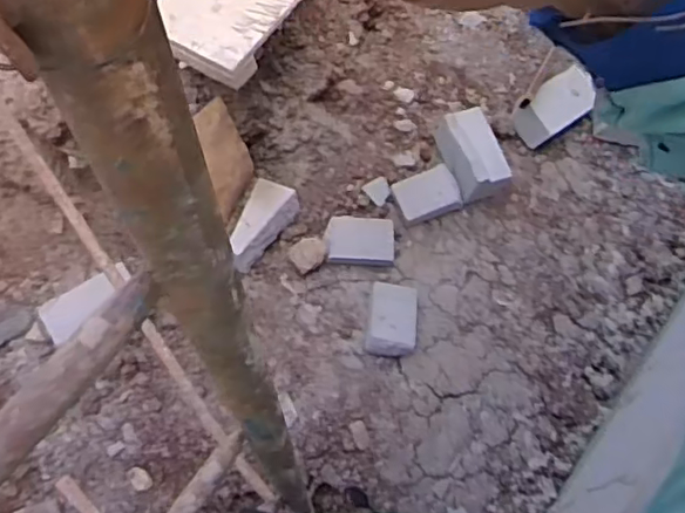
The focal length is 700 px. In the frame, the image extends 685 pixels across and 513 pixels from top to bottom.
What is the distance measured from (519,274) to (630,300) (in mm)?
277

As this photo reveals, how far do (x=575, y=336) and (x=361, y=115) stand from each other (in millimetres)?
760

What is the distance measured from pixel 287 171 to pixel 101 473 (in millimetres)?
796

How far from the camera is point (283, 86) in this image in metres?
1.600

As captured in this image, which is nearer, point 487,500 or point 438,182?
point 487,500

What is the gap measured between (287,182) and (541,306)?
68.1 cm

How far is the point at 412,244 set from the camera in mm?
1670

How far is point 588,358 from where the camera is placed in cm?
163.1

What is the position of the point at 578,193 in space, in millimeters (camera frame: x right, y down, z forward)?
(621, -165, 1830)

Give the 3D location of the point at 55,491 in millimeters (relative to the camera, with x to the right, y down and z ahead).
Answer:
(-610, 500, 1480)

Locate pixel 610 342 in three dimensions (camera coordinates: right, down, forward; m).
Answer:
(0.641, 0.206, 1.666)

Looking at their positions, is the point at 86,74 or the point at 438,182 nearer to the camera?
the point at 86,74

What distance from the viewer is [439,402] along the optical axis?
1.542 metres

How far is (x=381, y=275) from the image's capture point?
1.658 m

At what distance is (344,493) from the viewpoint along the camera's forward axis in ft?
4.708

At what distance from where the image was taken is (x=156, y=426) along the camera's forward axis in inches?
59.24

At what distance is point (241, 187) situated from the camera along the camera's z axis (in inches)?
64.39

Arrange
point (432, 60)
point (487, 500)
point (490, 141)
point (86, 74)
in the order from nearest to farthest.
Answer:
1. point (86, 74)
2. point (487, 500)
3. point (490, 141)
4. point (432, 60)

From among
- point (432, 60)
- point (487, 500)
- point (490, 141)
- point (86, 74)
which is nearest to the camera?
point (86, 74)

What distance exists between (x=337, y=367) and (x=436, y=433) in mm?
261

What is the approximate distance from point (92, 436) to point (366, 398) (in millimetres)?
603

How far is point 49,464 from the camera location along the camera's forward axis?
4.911 ft
